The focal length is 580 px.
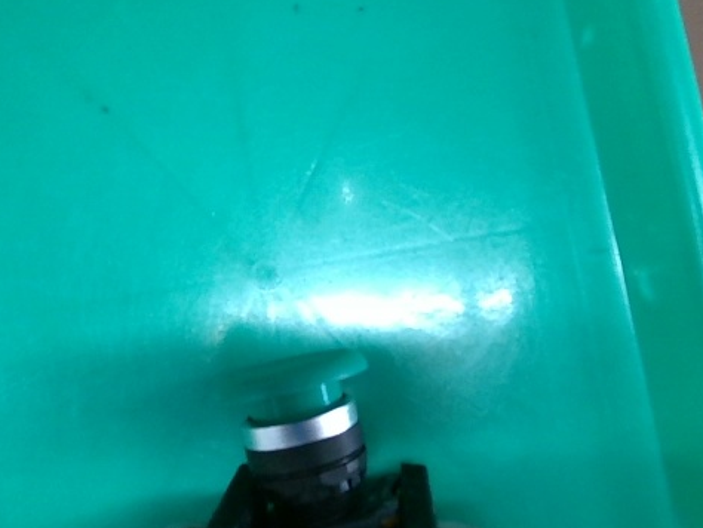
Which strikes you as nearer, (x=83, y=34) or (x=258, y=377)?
(x=258, y=377)

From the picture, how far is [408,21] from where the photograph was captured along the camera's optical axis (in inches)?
7.22

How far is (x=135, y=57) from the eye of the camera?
0.18 metres

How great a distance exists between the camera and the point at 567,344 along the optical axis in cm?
16.9

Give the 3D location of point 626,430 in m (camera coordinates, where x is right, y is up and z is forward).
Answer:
(0.082, -0.050, 0.166)

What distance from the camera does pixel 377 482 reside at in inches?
6.04

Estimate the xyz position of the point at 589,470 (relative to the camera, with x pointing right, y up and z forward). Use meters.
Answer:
(0.071, -0.061, 0.164)

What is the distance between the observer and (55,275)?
0.17 metres

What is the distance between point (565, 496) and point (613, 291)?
2.47 inches

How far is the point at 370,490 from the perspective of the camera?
5.78 inches

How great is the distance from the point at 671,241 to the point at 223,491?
0.485ft

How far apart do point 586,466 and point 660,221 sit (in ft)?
0.25

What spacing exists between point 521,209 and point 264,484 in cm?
10.8

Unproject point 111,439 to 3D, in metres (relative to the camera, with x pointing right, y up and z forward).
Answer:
(-0.069, -0.051, 0.165)

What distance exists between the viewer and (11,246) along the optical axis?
0.17 meters

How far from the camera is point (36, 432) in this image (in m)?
0.17

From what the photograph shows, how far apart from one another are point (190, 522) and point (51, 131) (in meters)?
0.12

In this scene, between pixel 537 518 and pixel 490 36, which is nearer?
pixel 537 518

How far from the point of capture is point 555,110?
179 mm

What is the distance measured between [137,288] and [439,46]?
0.390 feet
